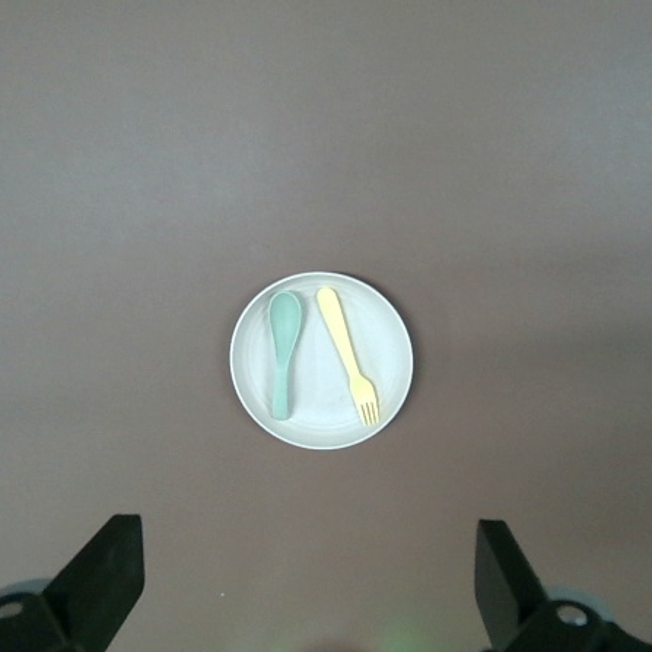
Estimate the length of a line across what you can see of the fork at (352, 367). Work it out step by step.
Real size ≈ 16.4 cm
Edges: (321, 288), (375, 423)
Apparent size = √((375 − 321)² + (423 − 288)²) = 145 px
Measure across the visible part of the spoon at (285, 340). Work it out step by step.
Real size ≈ 14.5 cm
Edges: (285, 292), (285, 419)
Apparent size = 419 − 292 = 127 px
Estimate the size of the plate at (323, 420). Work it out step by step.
Real size ≈ 20.1 cm
Edges: (231, 360), (412, 360)
Apparent size = 412 − 231 = 181 px
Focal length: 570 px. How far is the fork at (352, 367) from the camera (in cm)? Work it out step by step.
Depth = focal length × real size ÷ apparent size = 570 × 16.4 ÷ 145 = 64.5 cm
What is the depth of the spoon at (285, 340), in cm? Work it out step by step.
Depth = focal length × real size ÷ apparent size = 570 × 14.5 ÷ 127 = 65.1 cm
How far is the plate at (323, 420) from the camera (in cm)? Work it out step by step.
Depth = focal length × real size ÷ apparent size = 570 × 20.1 ÷ 181 = 63.3 cm
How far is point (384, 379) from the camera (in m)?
0.632
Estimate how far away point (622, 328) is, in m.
0.608
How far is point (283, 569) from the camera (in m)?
0.691
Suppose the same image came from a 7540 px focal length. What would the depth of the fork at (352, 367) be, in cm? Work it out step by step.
Depth = focal length × real size ÷ apparent size = 7540 × 16.4 ÷ 145 = 852.8 cm
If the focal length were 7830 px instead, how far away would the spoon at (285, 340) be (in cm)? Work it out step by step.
Depth = focal length × real size ÷ apparent size = 7830 × 14.5 ÷ 127 = 894.0 cm
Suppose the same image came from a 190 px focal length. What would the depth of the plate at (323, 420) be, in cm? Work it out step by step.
Depth = focal length × real size ÷ apparent size = 190 × 20.1 ÷ 181 = 21.1 cm
